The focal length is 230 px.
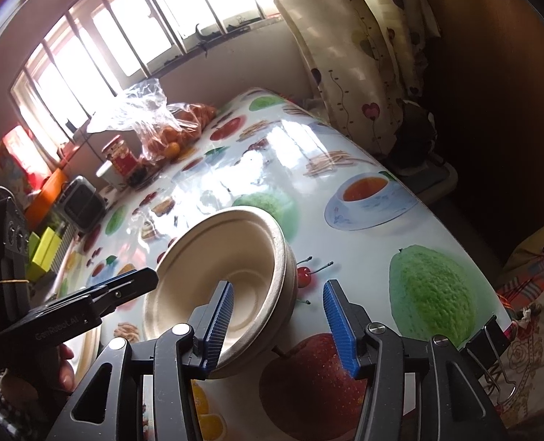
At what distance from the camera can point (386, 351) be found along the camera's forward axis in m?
0.06

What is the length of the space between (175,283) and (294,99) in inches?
28.65

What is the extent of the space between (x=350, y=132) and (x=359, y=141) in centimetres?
3.0

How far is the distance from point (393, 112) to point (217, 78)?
20.82 inches

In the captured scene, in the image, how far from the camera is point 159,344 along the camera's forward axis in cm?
6.5

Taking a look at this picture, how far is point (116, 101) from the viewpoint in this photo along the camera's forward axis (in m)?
0.44

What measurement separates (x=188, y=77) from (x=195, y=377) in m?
0.76

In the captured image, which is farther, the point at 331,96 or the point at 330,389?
the point at 331,96

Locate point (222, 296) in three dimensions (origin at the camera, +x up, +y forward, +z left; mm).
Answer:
(-36, 102, 24)

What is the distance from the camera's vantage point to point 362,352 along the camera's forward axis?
67mm

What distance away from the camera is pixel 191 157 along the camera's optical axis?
0.45m

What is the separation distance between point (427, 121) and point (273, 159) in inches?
20.97

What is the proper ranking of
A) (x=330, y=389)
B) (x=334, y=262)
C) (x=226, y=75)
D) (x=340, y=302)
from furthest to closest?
(x=226, y=75) > (x=334, y=262) > (x=330, y=389) > (x=340, y=302)

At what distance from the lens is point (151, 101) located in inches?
18.90

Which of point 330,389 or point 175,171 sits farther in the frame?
point 175,171

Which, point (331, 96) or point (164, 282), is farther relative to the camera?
point (331, 96)

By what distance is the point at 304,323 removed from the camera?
0.16m

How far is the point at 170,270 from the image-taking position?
184 millimetres

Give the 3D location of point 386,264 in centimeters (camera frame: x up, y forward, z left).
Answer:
(-3.4, 15.6, -8.9)

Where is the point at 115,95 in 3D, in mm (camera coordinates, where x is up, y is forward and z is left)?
(439, 548, 546)

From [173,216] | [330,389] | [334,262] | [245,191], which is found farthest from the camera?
[173,216]

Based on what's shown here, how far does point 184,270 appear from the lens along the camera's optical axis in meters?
0.19

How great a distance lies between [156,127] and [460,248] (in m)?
0.61
